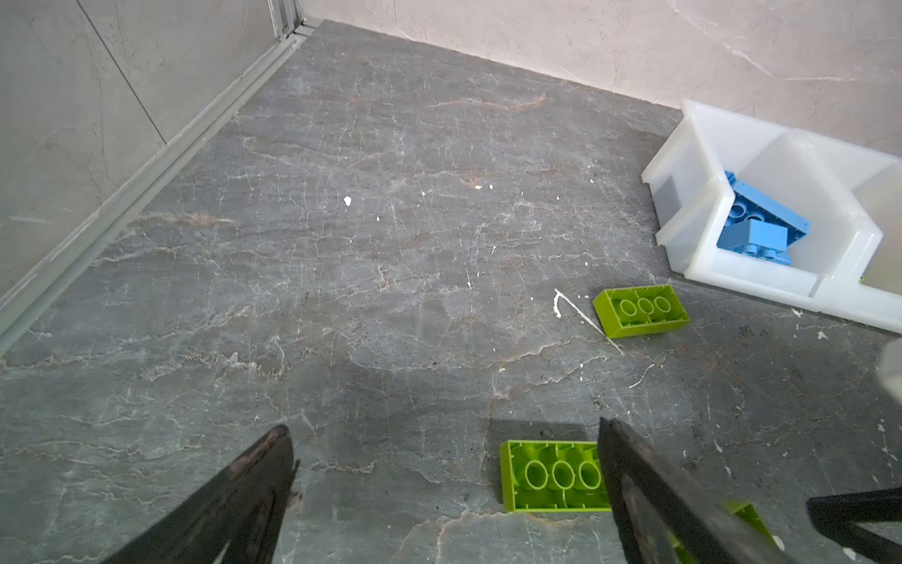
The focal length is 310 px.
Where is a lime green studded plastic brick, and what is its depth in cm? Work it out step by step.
Position in the image: (640, 310)
Opposite edges: (598, 315), (681, 305)
Span in the image = √((681 - 598)² + (315 - 305)²) = 84 px
True span ≈ 7.0 cm
Depth = focal length × true span / span in the image = 310 × 7.0 / 84 = 25.8 cm
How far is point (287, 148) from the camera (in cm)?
31.6
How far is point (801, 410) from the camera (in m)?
0.25
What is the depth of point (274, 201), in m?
0.28
